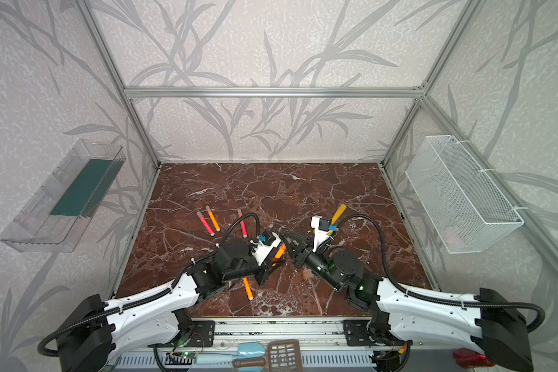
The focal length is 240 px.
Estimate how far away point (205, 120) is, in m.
1.092
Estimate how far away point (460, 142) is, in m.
0.779
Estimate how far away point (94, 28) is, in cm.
77.4
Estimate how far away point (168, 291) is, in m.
0.512
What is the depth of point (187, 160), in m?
1.272
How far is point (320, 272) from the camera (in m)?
0.617
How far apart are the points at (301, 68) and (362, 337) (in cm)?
94.7
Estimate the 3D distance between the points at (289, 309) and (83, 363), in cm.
57.5
